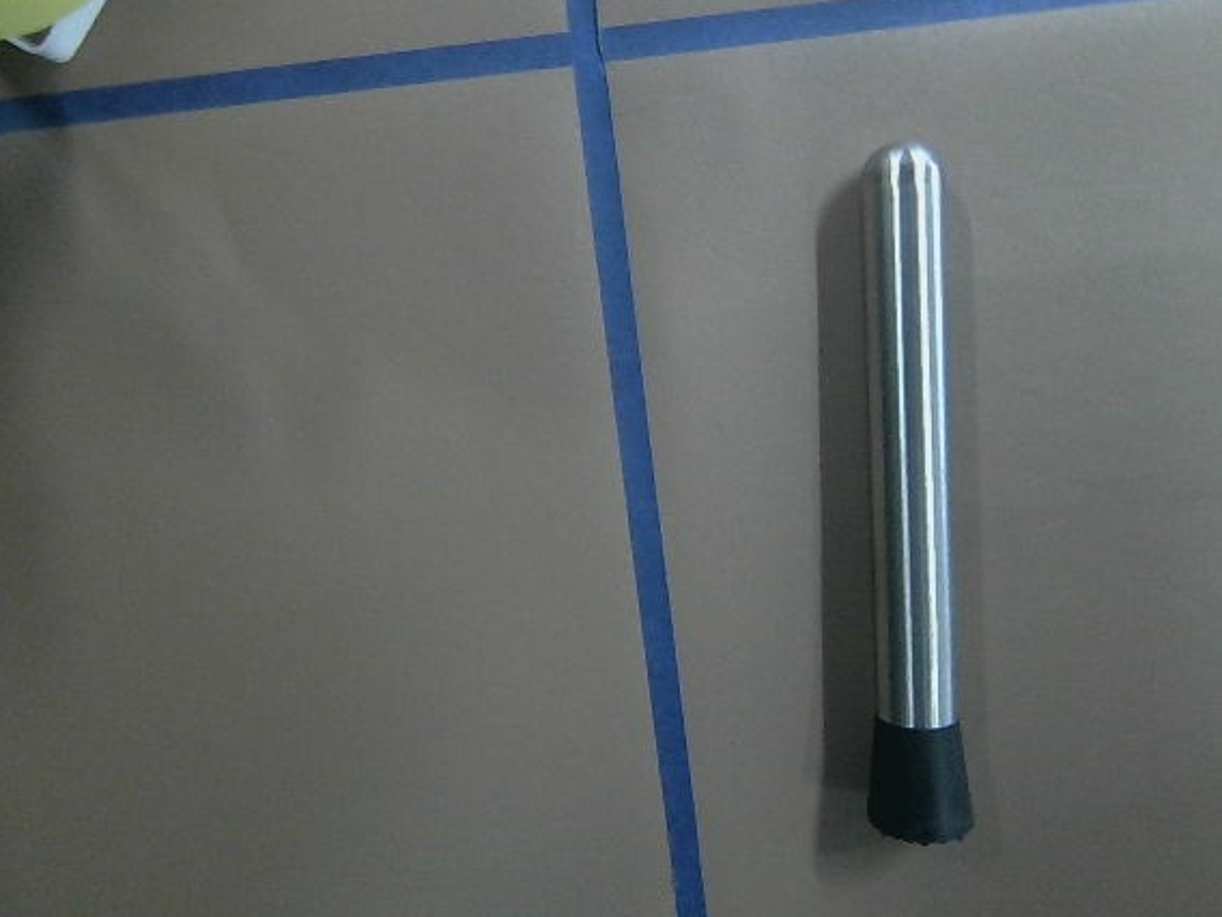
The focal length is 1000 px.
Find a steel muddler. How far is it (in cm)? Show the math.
Pixel: (921, 509)
Opposite edges: (887, 150), (922, 844)
Span in the image = √((922 - 887)² + (844 - 150)²) = 695 px
True span ≈ 20.8 cm
Depth = focal length · true span / span in the image = 1000 · 20.8 / 695 = 29.9 cm
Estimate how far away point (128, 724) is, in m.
0.317
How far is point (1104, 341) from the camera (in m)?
0.314
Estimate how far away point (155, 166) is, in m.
0.297
